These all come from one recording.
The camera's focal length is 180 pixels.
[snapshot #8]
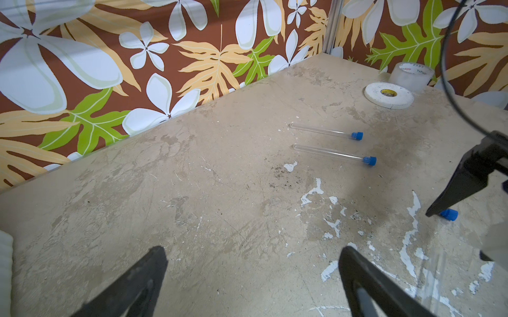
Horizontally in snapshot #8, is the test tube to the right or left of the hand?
right
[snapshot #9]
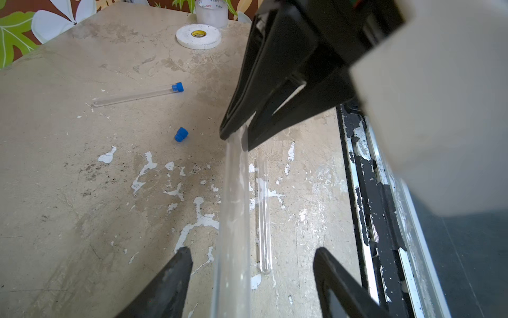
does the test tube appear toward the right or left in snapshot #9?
left
